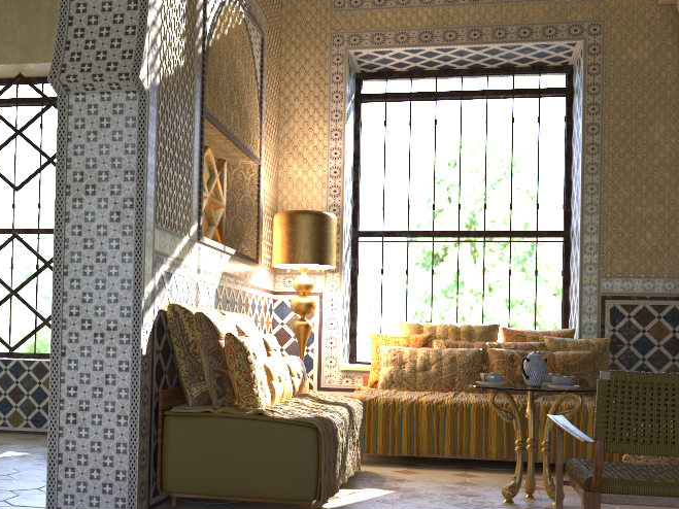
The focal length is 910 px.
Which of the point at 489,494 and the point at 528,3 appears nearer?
the point at 489,494

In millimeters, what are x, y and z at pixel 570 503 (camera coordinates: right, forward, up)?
(1949, 7759, -2107)

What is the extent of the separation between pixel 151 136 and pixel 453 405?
467 cm

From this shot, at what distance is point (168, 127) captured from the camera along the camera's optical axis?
23.7 ft

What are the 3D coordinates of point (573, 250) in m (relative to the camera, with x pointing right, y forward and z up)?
(2.90, 11.68, 0.03)

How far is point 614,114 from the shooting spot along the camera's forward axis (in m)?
11.2

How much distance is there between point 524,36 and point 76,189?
21.8 ft

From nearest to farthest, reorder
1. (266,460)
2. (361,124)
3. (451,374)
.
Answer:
(266,460)
(451,374)
(361,124)

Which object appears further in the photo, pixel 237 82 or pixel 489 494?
pixel 237 82

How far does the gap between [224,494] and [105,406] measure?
1.10 meters

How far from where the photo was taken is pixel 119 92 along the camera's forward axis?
667 centimetres

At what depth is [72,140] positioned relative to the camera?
669 cm

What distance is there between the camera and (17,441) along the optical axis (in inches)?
426

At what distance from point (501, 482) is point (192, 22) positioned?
16.8 ft

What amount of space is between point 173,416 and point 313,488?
3.91 ft

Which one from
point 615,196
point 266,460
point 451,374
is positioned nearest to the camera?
point 266,460

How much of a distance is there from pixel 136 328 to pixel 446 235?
648cm

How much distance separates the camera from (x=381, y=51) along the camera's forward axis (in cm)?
1170

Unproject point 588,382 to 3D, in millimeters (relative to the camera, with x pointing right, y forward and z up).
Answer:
(2720, 10157, -1412)

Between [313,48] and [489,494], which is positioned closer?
[489,494]

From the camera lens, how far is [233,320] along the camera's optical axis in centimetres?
837

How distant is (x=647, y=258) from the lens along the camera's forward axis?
10972 mm

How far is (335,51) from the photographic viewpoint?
11.7 m
